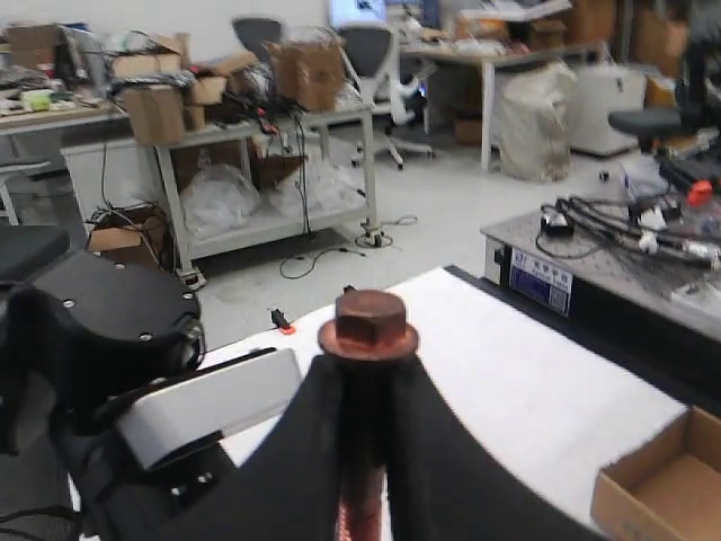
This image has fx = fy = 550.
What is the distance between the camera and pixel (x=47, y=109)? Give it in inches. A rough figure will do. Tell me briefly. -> The z-distance from the camera to pixel (x=47, y=109) is 115 inches.
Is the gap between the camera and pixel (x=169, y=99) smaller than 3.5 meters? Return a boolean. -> True
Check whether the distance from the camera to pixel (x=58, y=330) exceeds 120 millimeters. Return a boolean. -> True
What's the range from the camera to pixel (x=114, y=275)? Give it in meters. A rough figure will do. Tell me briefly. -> Pixel (x=114, y=275) appears at a camera distance of 0.24 meters.
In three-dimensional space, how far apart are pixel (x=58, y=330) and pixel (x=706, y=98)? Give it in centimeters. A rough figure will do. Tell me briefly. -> From pixel (x=58, y=330) to pixel (x=706, y=98) it is 129 centimeters.
